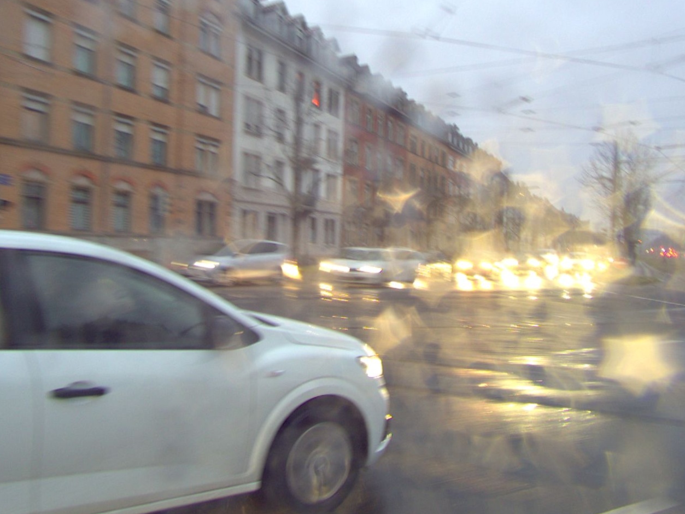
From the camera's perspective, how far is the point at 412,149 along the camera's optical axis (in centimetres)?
6318

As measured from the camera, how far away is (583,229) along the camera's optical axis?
29.5 m

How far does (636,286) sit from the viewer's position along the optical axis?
28469 millimetres

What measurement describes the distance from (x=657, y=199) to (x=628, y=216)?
142 cm

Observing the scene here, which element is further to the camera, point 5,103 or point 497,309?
point 5,103

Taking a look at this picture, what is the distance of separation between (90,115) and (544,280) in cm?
2440

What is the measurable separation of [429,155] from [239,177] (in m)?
39.2

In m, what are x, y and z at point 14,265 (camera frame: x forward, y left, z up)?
(2.22, 1.43, -0.04)

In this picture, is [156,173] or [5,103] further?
[156,173]

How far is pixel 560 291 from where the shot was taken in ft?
97.7

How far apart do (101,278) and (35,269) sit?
0.29 m

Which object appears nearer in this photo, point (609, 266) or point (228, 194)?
point (609, 266)

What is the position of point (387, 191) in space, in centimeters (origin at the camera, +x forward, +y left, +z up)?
(5695, -456, 666)

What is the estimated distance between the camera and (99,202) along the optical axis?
24505 millimetres

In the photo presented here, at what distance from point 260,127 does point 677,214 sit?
24.1 metres

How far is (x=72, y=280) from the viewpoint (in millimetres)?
2365

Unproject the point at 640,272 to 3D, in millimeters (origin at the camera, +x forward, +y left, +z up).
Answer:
(28381, -14664, -678)

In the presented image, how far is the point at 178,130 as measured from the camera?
28.9 m

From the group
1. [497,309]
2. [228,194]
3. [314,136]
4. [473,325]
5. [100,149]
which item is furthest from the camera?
[314,136]

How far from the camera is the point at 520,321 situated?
35.5 feet

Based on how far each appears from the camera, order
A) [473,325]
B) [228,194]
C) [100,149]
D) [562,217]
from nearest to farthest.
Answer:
[473,325] < [100,149] < [562,217] < [228,194]

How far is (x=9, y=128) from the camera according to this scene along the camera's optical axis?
20.5 m

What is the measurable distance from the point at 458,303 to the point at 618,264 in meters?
18.7
